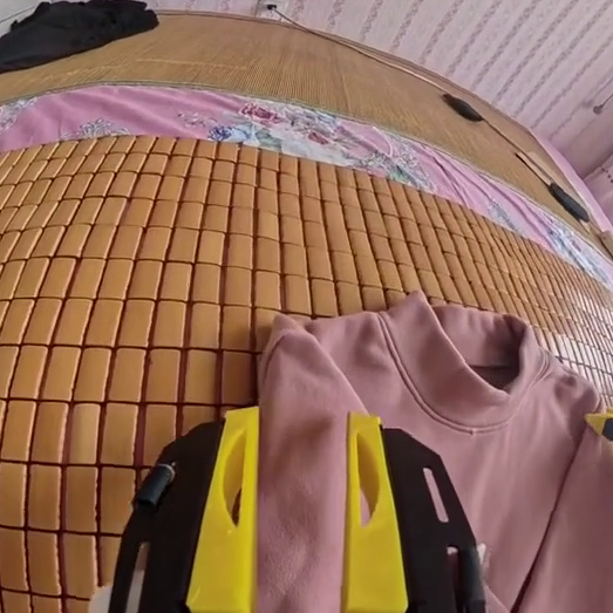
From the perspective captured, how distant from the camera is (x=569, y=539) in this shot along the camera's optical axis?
0.204 m

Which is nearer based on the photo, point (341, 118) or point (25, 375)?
point (25, 375)

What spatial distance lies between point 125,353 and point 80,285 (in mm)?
75

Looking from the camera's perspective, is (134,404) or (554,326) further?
(554,326)

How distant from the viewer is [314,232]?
0.331 metres

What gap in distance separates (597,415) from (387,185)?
0.395 metres

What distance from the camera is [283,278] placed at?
284mm

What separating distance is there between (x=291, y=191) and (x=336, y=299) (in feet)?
0.482

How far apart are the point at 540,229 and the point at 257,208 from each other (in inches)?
23.72

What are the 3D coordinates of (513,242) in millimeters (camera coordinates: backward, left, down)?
(-500, -340, -128)

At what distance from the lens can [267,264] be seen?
0.944 ft

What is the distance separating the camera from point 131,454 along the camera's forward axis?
6.62 inches

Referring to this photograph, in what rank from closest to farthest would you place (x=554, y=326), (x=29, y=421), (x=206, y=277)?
(x=29, y=421) → (x=206, y=277) → (x=554, y=326)

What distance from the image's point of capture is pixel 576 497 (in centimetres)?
23.3

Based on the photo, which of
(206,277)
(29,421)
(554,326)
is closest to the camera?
(29,421)

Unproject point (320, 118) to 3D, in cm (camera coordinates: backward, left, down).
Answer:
(-51.6, -2.2, -31.1)

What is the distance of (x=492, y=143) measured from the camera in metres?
0.825

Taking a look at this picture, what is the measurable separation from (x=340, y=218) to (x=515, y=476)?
0.311 metres

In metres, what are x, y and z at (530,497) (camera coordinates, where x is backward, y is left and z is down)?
(-0.230, -0.216, 0.162)

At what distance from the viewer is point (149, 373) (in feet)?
0.662

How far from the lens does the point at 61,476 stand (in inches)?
5.77

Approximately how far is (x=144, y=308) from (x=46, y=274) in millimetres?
96
